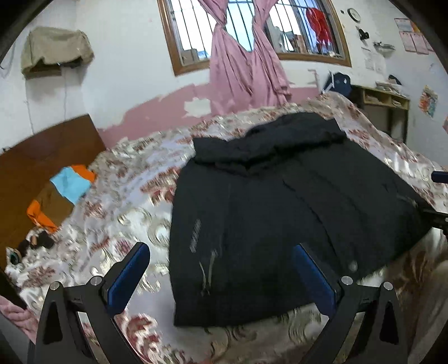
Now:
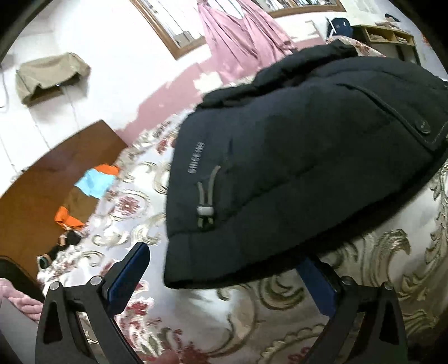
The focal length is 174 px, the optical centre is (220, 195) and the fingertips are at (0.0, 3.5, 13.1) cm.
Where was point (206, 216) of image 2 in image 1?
[206, 290]
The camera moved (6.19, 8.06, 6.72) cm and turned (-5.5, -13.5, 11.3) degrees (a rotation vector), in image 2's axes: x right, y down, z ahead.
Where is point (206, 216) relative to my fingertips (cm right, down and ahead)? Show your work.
In image 1: (206, 290)
Lens distortion: significant, but it mostly cancels in the depth
Without the rotation = (206, 290) rotated by (5.5, 13.5, -11.3) degrees = (264, 268)
Parallax in x = 264 − 206 = 58 px
Pixels from centre = 264 − 220 = 44 px
Depth = (focal length × move right − pixels from centre × move ahead) / parallax = (174 × 6.19 − 44 × 6.72) / 58 = (1077.06 − 295.68) / 58 = 781.38 / 58 = 13.5 cm
Right of the camera = (x − centre x) × depth / focal length = (206 − 220) × 13.5 / 174 = -1.1 cm
Down from the camera = (y − centre y) × depth / focal length = (216 − 195) × 13.5 / 174 = 1.6 cm
Offset = (right, down, depth) − fingertips = (-1.1, 1.6, 13.5) − (0.0, 3.5, 13.1) = (-1.1, -1.9, 0.4) cm
If I closed now, would that point be between the fingertips? maybe
